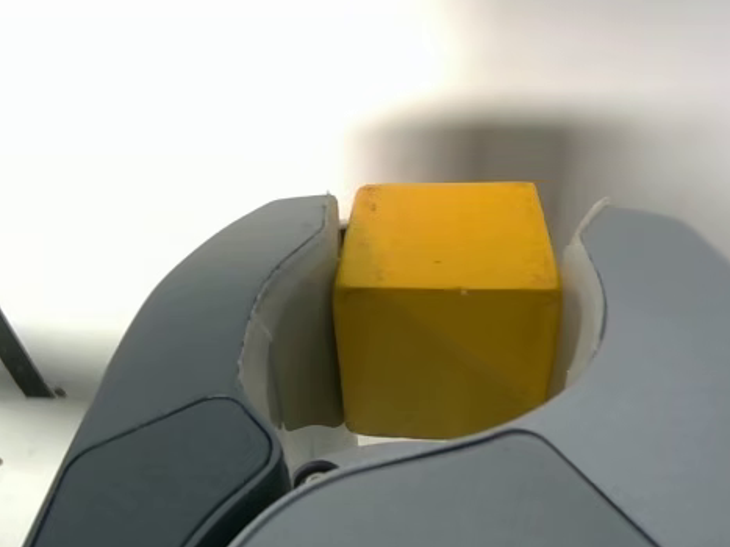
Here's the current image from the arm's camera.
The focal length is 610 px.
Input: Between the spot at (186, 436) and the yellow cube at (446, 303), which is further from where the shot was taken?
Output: The more distant is the yellow cube at (446, 303).
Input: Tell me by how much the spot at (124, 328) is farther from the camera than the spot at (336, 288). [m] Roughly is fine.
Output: Looks like 0.20 m.
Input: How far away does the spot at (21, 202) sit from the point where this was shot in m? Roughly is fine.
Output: That's 0.27 m.
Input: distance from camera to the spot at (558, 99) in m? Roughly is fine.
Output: The depth is 0.21 m.
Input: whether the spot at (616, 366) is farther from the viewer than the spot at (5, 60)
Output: No.
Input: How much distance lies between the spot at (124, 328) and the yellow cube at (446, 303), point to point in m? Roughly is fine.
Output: Estimated: 0.24 m.
